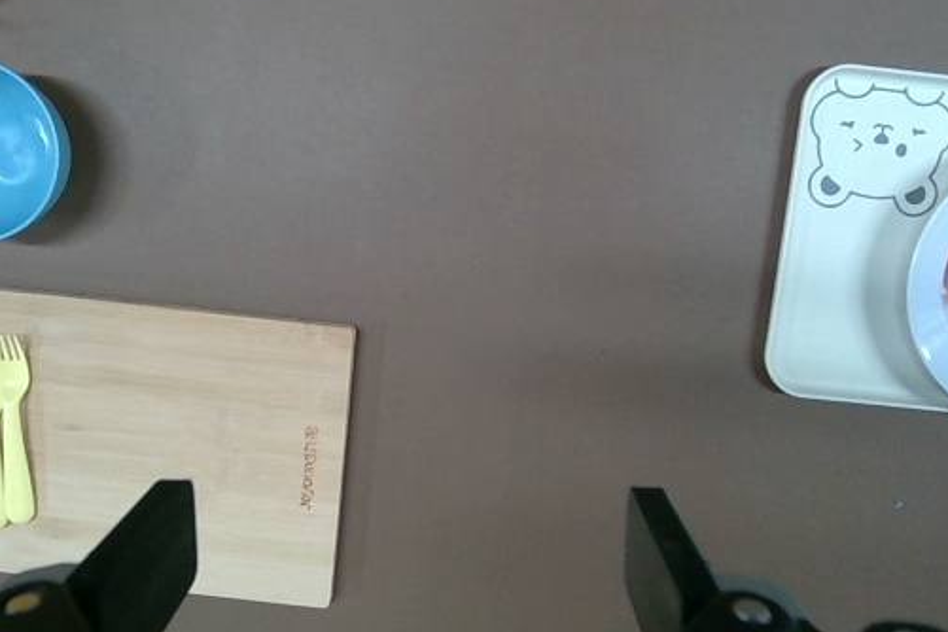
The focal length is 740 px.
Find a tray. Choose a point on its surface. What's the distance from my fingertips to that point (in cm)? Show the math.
Where the fingertips would meet: pixel (412, 527), depth ≈ 16.4 cm
Tray: pixel (888, 137), depth ≈ 57.7 cm
Ahead = object depth − fingertip depth = 57.7 − 16.4 = 41.3 cm
Right of the fingertips ≈ 35.1 cm
Down from the fingertips ≈ -15.2 cm
Total distance = √(ahead² + right² + down²) = √(41.3² + 35.1² + (-15.2)²) = 56.3 cm
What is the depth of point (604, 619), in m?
0.617
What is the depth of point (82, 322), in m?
0.585
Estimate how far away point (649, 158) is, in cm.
58.2
